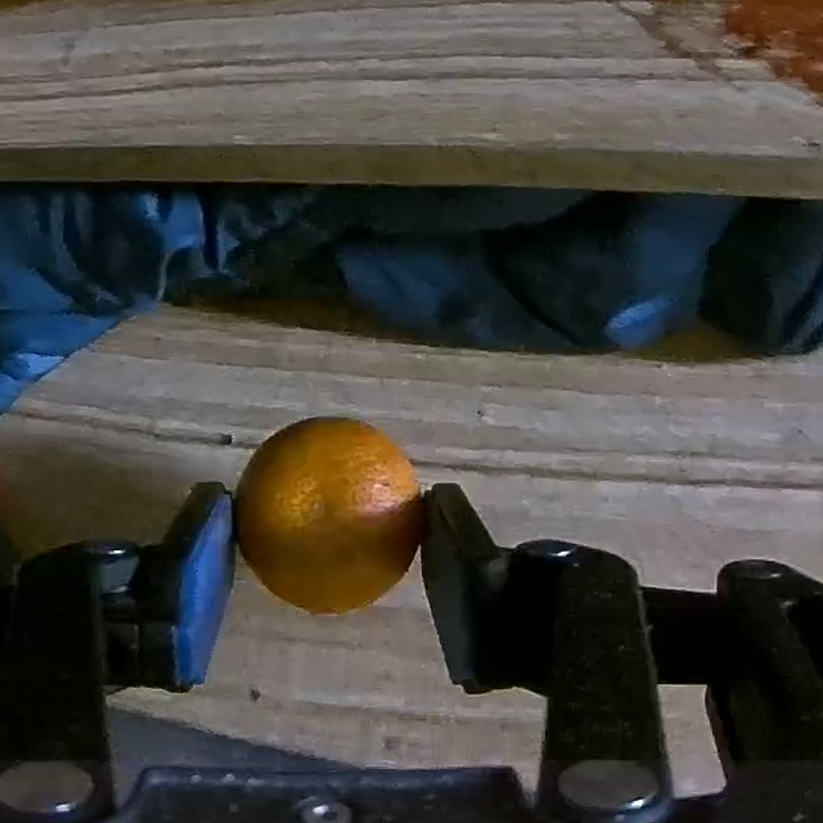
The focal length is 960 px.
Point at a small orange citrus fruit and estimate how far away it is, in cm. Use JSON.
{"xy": [327, 497], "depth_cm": 13.7}
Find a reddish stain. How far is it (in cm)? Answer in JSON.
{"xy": [813, 27], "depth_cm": 14.3}
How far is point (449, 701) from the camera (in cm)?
16.7
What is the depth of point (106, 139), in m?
0.17
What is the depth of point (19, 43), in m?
0.19
